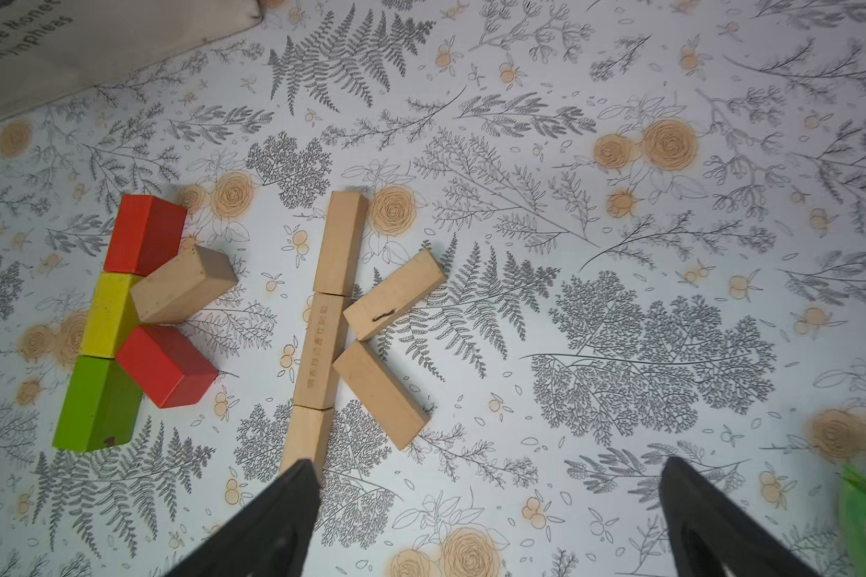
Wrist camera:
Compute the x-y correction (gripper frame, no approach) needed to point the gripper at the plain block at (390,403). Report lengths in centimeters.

Go 6.6cm to the left and 9.4cm down.

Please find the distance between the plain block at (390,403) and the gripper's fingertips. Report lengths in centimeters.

16.4cm from the fingertips.

